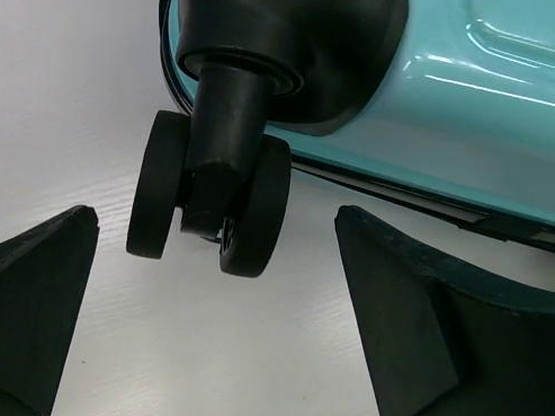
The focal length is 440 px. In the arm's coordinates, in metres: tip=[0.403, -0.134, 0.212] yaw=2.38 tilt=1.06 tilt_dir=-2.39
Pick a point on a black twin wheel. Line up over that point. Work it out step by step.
Black twin wheel: at (257, 210)
Where the gripper would land: (216, 211)
Offset right in the image ≈ 0.013 m
Offset up in the image ≈ 0.000 m
Image right, in the arm's axes = (cos(yaw), sin(yaw)) = (cos(2.38), sin(2.38)) = (-0.724, 0.690)
Image up, in the arm's axes = (-sin(yaw), cos(yaw)) = (-0.690, -0.724)
Move = offset right * image right + offset up * image up = 0.013 * (-0.724, 0.690) + 0.000 * (-0.690, -0.724) = (-0.009, 0.009) m
New position = tip + move = (0.403, -0.134) + (-0.009, 0.009) = (0.394, -0.125) m
Length of the move = sqrt((-0.009)^2 + 0.009^2) = 0.013 m
Lined up before the move (within 0.02 m)? 0.013 < 0.02, so yes
